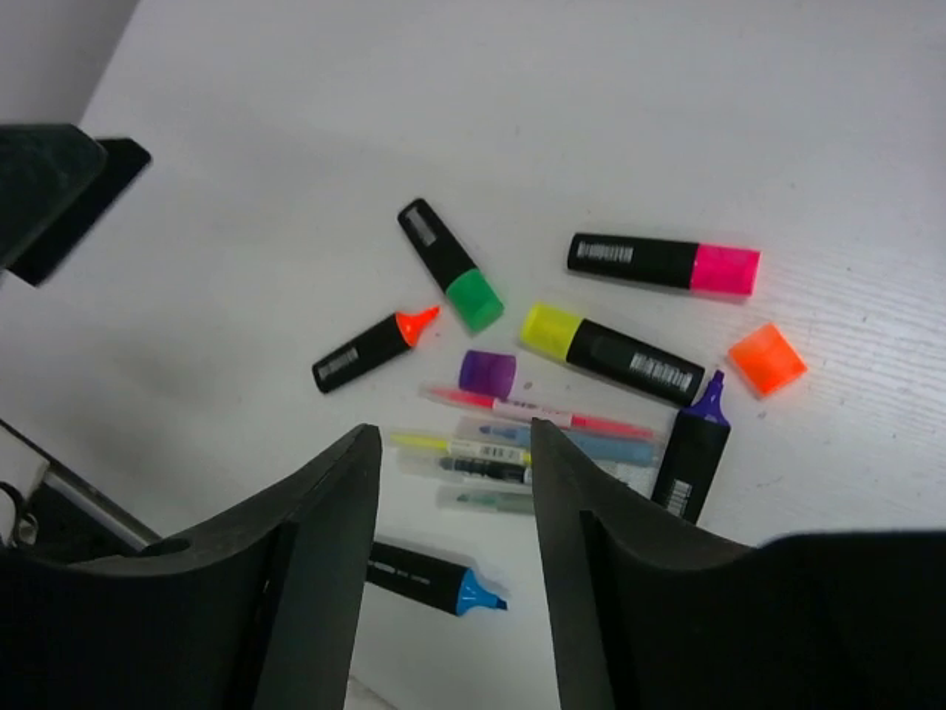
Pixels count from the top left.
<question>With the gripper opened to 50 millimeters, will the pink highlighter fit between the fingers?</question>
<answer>Yes.</answer>
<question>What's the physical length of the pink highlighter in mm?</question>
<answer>103 millimeters.</answer>
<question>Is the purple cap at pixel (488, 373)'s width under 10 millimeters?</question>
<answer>No.</answer>
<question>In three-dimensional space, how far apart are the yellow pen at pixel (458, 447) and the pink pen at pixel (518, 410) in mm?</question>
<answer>44 millimeters.</answer>
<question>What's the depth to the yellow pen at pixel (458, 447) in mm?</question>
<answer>359 millimeters.</answer>
